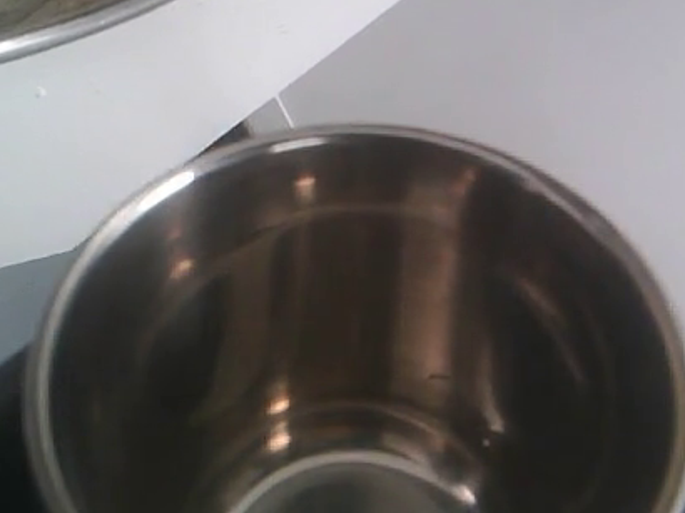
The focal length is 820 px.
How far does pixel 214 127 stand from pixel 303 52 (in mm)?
72

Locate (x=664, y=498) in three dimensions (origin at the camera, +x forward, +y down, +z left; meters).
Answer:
(0.092, 0.027, -0.036)

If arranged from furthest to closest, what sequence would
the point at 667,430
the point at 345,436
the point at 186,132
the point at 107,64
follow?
the point at 186,132, the point at 107,64, the point at 345,436, the point at 667,430

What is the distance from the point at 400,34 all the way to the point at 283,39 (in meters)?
0.59

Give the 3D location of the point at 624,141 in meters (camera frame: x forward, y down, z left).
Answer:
(0.856, -0.121, -0.296)

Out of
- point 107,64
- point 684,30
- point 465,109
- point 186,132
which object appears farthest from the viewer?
point 465,109

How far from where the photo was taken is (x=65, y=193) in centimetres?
45.2

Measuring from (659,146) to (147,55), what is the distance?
637 millimetres

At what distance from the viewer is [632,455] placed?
106 millimetres

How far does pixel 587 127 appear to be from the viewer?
2.867 feet

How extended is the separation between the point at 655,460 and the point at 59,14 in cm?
16.5

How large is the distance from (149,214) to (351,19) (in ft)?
1.12

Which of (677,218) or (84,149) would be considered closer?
(84,149)

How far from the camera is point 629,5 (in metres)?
0.84

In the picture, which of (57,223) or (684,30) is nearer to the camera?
(57,223)

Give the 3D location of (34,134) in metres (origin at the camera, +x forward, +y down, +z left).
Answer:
(0.369, -0.054, 0.136)

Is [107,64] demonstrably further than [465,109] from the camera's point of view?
No

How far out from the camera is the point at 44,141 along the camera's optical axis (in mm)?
379

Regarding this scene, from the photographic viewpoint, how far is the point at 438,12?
939mm

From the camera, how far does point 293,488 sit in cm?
14.0

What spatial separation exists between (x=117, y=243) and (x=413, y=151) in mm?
41

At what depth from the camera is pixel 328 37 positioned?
43.2cm

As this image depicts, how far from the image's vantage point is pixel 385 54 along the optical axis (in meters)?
0.98
